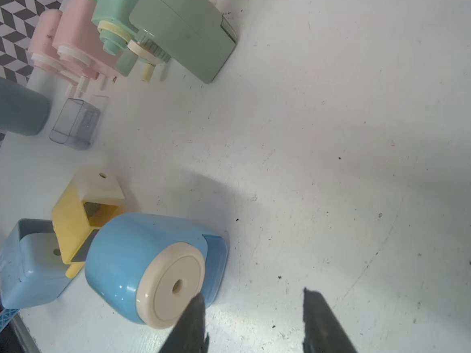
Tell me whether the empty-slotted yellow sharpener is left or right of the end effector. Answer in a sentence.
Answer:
To line up with the empty-slotted yellow sharpener, the gripper must shift left.
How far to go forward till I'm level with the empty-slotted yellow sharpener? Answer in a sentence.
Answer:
Only counting the approach direction, the empty-slotted yellow sharpener is forward of the fingertip plane by 14.1cm.
